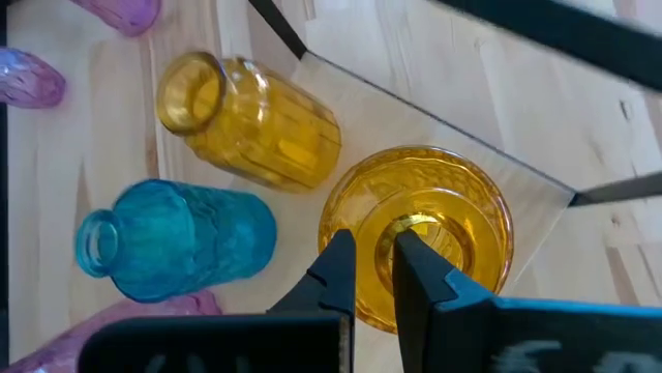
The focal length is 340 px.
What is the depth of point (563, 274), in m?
0.22
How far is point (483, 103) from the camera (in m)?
0.25
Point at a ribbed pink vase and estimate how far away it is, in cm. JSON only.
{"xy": [127, 21], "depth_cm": 34.3}
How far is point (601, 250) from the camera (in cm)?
21.7
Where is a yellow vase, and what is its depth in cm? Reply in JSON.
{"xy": [256, 127], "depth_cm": 15.3}
